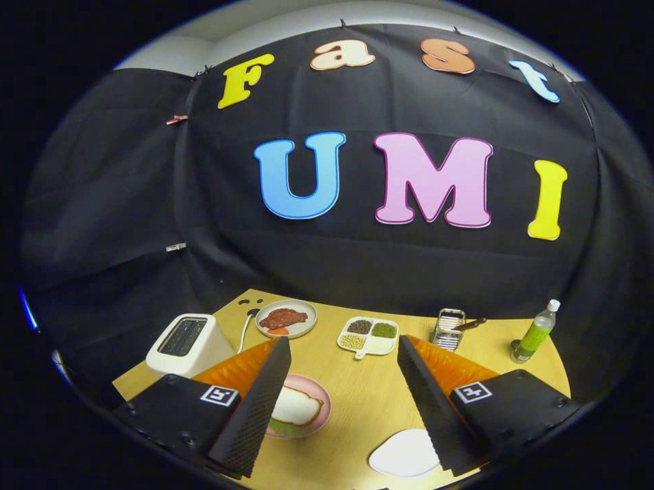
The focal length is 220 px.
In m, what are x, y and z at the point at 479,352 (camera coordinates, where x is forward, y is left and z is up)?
(0.417, -0.395, -0.324)

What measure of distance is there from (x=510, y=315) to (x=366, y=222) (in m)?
0.647

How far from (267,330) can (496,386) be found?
65.1cm

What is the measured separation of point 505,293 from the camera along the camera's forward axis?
545 millimetres

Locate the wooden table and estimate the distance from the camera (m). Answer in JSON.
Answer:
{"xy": [361, 401], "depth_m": 0.348}

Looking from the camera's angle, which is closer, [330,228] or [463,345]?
[463,345]

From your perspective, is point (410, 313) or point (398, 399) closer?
point (398, 399)

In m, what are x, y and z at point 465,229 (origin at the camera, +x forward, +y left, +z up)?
(0.547, -0.391, 0.057)

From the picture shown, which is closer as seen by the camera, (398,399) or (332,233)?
(398,399)

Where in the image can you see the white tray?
[405,454]

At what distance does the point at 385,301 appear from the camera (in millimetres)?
721

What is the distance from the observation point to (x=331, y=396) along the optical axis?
1.220ft

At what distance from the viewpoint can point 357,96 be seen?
20.92 inches

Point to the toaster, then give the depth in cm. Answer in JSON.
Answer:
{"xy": [187, 341], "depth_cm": 34.7}

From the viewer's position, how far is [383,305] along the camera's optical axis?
0.729 m

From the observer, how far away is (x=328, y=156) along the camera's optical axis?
62.9cm

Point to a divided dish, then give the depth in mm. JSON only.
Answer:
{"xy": [369, 335], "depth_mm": 557}

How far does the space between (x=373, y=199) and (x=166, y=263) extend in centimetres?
97.6

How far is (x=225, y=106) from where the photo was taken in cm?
71.4

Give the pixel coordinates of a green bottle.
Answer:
(535,333)

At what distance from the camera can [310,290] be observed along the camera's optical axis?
0.830 m

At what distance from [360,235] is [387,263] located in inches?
5.18

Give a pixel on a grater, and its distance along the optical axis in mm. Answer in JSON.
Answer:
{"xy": [448, 328], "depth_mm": 469}
